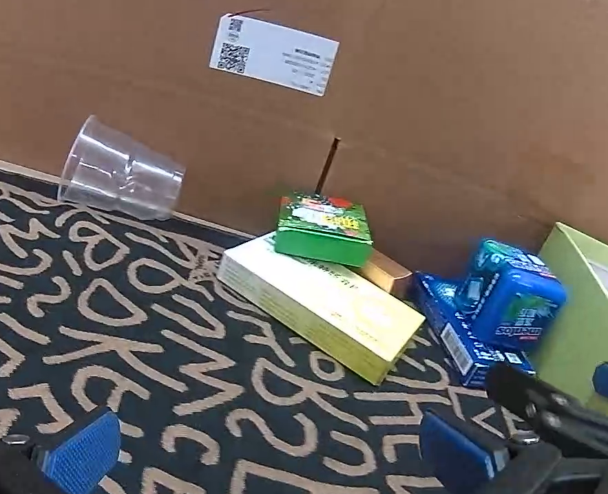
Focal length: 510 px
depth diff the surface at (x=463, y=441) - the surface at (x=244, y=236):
-286 mm
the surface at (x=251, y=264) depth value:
308 mm
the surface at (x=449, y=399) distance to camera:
293 mm
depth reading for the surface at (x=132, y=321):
257 mm
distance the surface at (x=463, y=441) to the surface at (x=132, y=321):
199 mm
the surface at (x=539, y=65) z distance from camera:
325 mm
